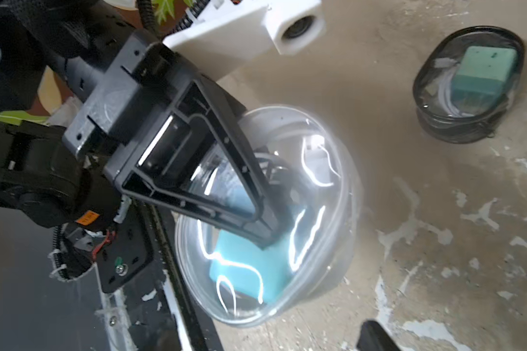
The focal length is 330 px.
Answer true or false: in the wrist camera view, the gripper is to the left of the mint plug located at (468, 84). true
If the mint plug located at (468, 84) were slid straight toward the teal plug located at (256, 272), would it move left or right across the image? left
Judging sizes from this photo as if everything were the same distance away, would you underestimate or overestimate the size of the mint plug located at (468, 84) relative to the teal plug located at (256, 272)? underestimate
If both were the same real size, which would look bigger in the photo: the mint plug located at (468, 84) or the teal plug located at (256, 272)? the teal plug
